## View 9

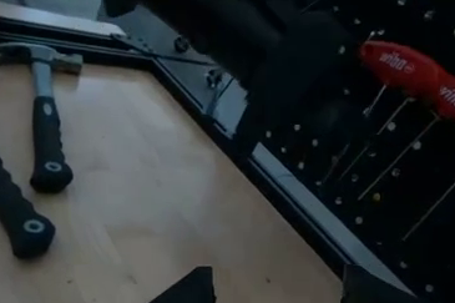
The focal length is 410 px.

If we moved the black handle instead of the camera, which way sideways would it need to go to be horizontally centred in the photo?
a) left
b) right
b
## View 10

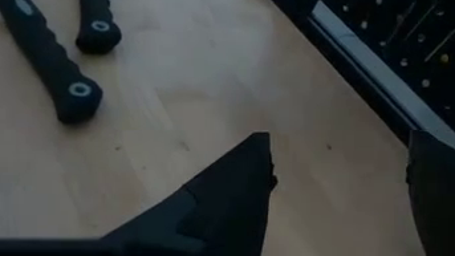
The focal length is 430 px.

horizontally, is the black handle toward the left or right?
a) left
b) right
a
